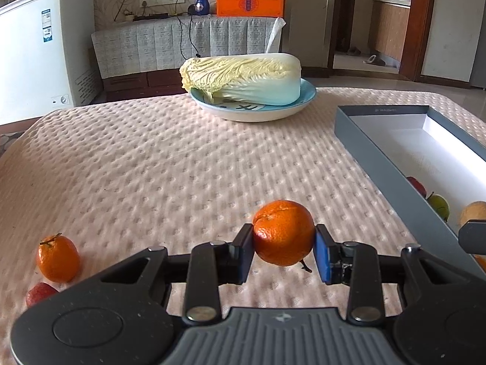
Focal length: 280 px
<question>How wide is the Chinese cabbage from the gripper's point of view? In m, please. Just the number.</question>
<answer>0.075</answer>
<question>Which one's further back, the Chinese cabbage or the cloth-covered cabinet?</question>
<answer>cloth-covered cabinet</answer>
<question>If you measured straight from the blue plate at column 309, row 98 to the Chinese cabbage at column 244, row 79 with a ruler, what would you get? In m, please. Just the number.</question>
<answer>0.105</answer>
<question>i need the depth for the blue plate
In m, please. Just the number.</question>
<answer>0.432</answer>
